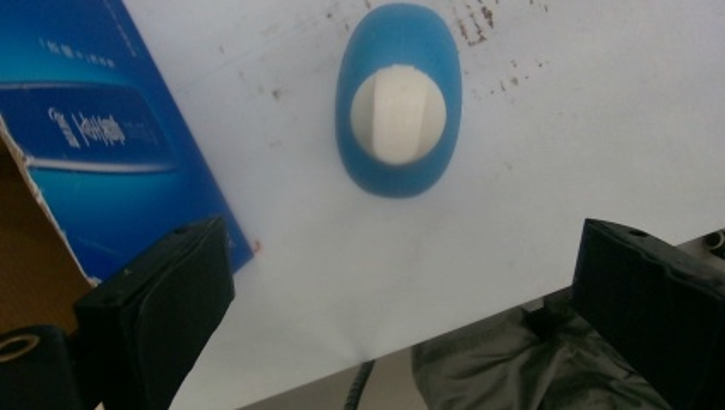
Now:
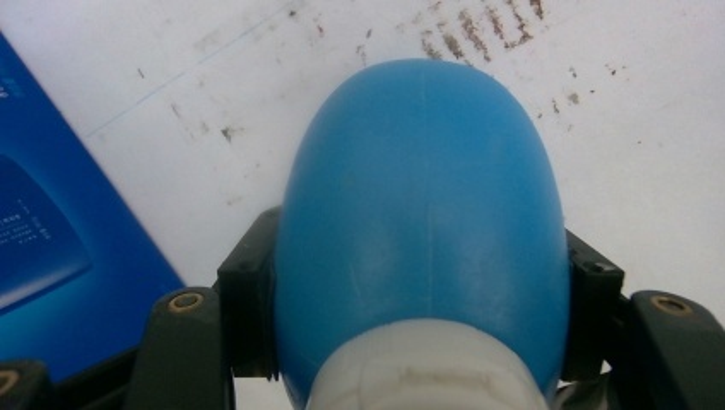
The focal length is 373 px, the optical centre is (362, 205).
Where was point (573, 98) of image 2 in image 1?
[514, 81]
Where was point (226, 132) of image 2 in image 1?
[276, 93]
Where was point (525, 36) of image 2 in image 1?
[482, 38]
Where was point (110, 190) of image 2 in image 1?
[187, 130]
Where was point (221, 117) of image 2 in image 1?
[273, 82]
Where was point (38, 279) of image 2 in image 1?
[151, 164]
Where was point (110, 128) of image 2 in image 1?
[193, 87]
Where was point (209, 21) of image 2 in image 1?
[273, 17]
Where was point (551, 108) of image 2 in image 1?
[499, 87]
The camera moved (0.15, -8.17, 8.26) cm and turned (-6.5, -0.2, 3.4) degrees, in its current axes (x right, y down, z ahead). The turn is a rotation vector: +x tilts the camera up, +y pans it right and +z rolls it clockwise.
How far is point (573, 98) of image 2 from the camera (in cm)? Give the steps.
In image 1: (514, 81)
Lens distortion: small
With the camera's turn undone = (514, 81) rotated by (6.5, 0.2, -3.4) degrees = (514, 22)
Parallax in y = 22 - 98 = -76 px
Pixels from centre = 22 - 205 = -183 px
Depth = (focal length * move down - pixels from centre * move ahead) / parallax = (373 * (-8.17) - (-183) * 8.26) / (-76) = (-3047.41 - (-1511.58)) / (-76) = -1535.83 / (-76) = 20.2 cm
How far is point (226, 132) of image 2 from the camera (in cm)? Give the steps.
In image 1: (276, 93)
Lens distortion: small
With the camera's turn undone = (276, 93) rotated by (6.5, 0.2, -3.4) degrees = (266, 51)
Parallax in y = 51 - 132 = -81 px
Pixels from centre = 51 - 205 = -154 px
Depth = (focal length * move down - pixels from centre * move ahead) / parallax = (373 * (-8.17) - (-154) * 8.26) / (-81) = (-3047.41 - (-1272.04)) / (-81) = -1775.37 / (-81) = 21.9 cm
